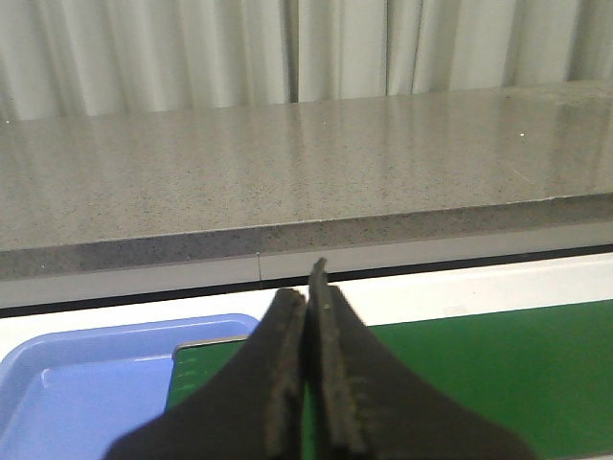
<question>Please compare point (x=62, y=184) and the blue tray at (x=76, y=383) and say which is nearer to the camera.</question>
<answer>It looks like the blue tray at (x=76, y=383) is nearer.</answer>
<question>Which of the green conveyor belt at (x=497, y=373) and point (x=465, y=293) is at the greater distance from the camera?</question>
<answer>Point (x=465, y=293) is the more distant one.</answer>
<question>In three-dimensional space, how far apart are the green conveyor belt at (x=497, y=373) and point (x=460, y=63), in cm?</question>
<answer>Around 99.8cm, point to point.</answer>
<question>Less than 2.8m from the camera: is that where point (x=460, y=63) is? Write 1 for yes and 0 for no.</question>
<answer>1</answer>
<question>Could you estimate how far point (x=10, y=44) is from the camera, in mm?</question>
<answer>Estimated at 1052mm.</answer>
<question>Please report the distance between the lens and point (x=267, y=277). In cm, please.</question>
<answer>Roughly 62.2cm.</answer>
